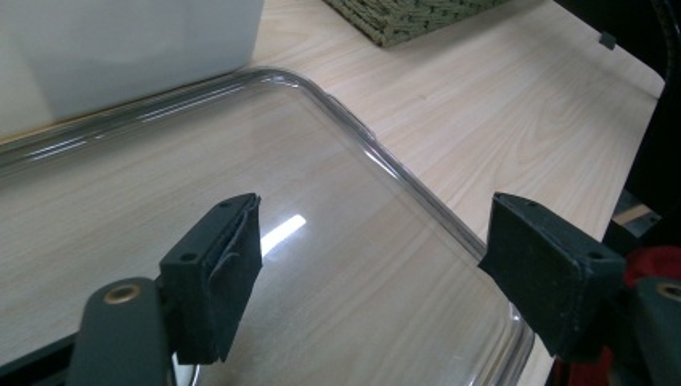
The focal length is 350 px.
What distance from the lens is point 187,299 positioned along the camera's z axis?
6.5 cm

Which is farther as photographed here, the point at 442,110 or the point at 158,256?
the point at 442,110

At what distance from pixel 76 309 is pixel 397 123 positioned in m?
0.186

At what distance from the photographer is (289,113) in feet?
0.644

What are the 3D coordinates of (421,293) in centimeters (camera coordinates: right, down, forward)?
(3.7, 4.6, 15.9)

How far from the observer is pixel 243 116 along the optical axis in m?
0.184

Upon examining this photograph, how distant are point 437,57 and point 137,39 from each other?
22.6cm

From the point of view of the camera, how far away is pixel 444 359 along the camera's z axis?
0.144 m

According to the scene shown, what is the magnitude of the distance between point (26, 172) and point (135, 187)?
0.038 metres

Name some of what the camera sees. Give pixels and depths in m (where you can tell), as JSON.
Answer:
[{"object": "clear lid", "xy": [378, 151]}, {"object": "bench", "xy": [513, 103], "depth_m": 0.285}]

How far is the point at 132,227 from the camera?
13.5 centimetres

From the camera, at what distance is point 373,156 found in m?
0.197

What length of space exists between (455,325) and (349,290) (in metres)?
0.051

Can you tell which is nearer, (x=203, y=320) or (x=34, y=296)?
(x=203, y=320)

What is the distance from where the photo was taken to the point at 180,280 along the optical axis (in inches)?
2.50

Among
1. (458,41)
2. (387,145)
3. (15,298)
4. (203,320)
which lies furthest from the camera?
(458,41)

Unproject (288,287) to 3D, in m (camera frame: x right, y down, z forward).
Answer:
(-0.021, 0.038, 0.141)

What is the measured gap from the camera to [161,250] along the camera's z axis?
13.4cm
